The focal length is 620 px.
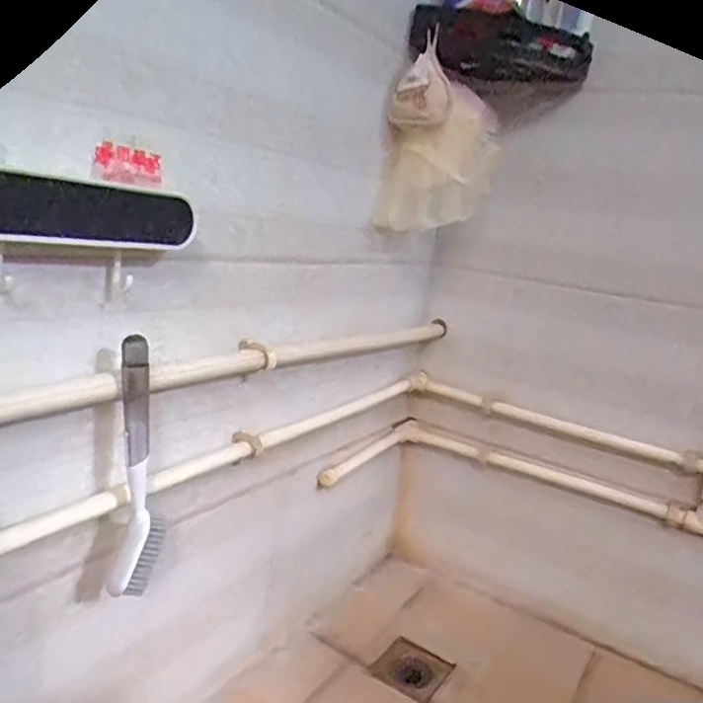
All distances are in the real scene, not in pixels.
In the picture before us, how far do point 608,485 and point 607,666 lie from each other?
300 millimetres

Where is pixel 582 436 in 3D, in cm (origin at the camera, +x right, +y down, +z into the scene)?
(37.7, 14.0, 102.2)

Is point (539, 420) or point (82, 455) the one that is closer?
point (82, 455)

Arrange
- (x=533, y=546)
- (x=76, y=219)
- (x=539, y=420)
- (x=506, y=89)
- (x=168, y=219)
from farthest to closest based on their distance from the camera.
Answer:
(x=533, y=546), (x=539, y=420), (x=506, y=89), (x=168, y=219), (x=76, y=219)

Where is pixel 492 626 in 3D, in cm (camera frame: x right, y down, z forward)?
(23.7, 46.3, 105.2)

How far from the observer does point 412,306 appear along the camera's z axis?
3.699 feet

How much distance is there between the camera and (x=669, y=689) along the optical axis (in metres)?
1.00

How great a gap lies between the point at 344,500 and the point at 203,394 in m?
0.55

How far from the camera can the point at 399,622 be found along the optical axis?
104.3 cm

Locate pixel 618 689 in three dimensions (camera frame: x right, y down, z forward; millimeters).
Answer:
(423, 535, 988)

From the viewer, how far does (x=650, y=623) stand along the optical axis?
3.397 feet

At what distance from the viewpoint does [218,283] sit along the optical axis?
0.67 metres

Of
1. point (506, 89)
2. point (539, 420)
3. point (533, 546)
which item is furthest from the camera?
point (533, 546)

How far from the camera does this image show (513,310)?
109.7 centimetres

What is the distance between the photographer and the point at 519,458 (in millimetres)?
1105

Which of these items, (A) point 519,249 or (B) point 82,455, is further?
(A) point 519,249

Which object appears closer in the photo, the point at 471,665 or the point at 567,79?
the point at 567,79

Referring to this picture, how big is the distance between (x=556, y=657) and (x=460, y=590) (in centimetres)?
19.0

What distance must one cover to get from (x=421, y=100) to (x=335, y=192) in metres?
0.16

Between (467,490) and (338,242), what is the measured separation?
0.58m

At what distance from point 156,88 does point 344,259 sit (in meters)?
0.39

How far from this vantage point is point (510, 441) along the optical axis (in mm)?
1104

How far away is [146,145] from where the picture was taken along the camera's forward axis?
565 millimetres
